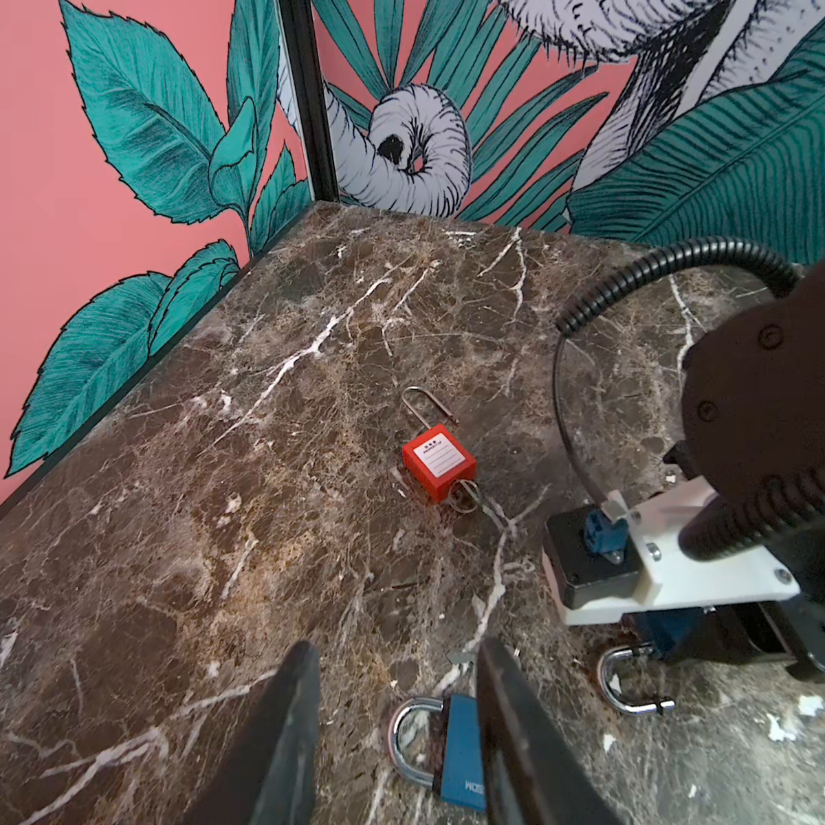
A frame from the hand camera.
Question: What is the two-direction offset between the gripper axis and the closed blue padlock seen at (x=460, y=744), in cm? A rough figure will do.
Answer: right: 4 cm, down: 17 cm

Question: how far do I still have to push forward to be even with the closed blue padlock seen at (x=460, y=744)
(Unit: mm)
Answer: approx. 76 mm

